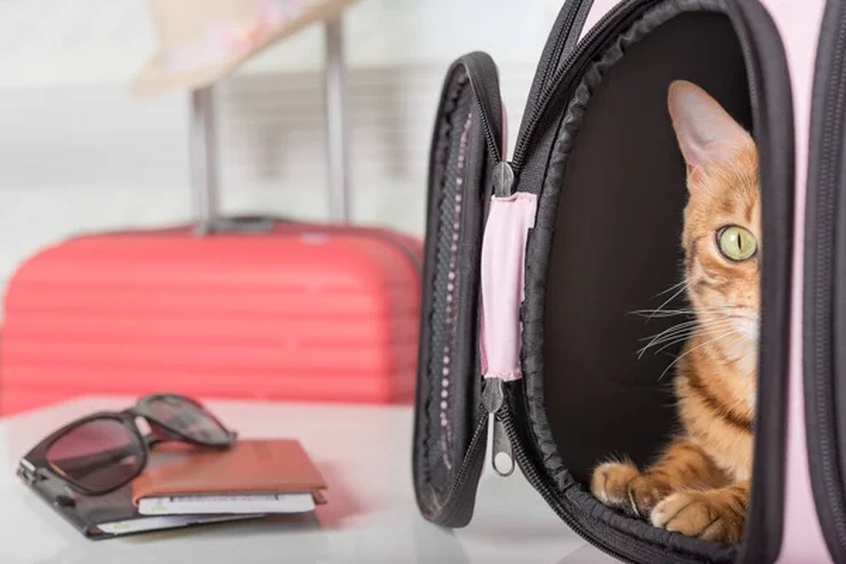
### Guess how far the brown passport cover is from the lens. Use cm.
Around 95.5 centimetres

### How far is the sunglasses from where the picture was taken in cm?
Around 97.7 centimetres

